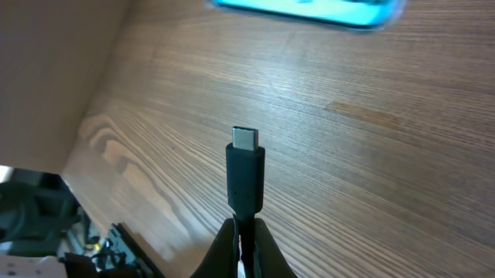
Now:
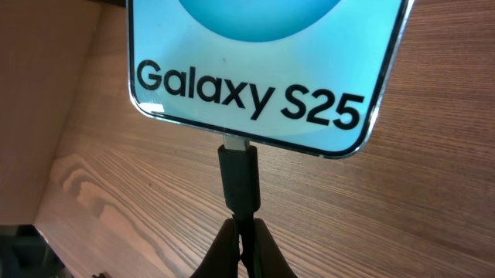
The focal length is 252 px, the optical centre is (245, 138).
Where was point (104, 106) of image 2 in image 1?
[136, 72]
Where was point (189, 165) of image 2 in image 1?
[212, 133]
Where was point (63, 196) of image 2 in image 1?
[89, 151]
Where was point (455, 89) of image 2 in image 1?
[483, 84]
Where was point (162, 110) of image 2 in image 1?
moved
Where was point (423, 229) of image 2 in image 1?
[428, 211]
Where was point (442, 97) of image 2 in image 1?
[469, 91]
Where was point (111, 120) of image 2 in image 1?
[141, 85]
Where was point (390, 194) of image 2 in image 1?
[402, 177]
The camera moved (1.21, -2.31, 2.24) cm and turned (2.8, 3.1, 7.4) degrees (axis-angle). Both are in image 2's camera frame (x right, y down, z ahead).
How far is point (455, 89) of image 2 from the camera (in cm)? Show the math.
Match in image 1: (483, 84)
Lens distortion: small
Without the rotation = (483, 84) rotated by (-2.8, -3.1, -7.4) degrees = (448, 71)
Disparity in y = 71 - 89 = -18 px
Pixels from centre = 71 - 138 = -67 px
Depth = (focal length · move down - pixels from centre · move ahead) / disparity = (252 · (-2.31) - (-67) · 2.24) / (-18) = (-582.12 - (-150.08)) / (-18) = -432.04 / (-18) = 24.0 cm
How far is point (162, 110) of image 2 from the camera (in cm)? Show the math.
Match in image 1: it moved, so can't triangulate
Depth ≈ 7.5 cm
